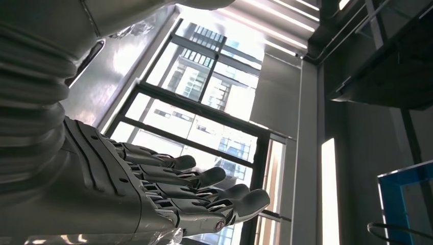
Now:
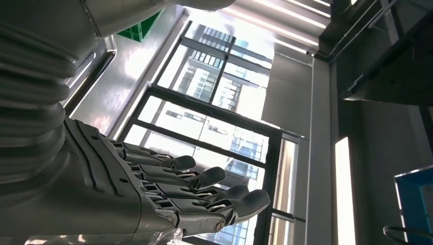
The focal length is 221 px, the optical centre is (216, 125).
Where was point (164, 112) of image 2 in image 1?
[152, 110]
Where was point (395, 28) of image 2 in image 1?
[380, 34]
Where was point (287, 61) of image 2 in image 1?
[277, 63]
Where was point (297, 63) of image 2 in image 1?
[287, 64]
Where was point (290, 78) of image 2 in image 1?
[279, 80]
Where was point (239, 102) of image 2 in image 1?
[228, 102]
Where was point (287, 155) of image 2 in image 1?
[275, 155]
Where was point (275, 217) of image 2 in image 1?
[262, 217]
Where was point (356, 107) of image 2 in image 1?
[341, 110]
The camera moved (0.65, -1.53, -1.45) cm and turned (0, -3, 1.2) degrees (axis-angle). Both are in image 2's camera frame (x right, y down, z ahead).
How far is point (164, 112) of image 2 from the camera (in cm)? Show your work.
Same point in image 1: (152, 110)
Lens distortion: small
Corrected for the turn = (152, 110) rotated by (0, 3, -1.2) degrees = (164, 111)
Parallax in y = 111 − 112 = -1 px, too small to triangulate
Estimated depth ≈ 380.0 cm
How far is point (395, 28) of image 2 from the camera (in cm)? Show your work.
Same point in image 1: (380, 34)
Lens distortion: small
Corrected for the turn = (380, 34) rotated by (0, 3, -1.2) degrees = (397, 27)
Parallax in x = 397 − 395 = 2 px, too small to triangulate
Estimated depth ≈ 289.6 cm
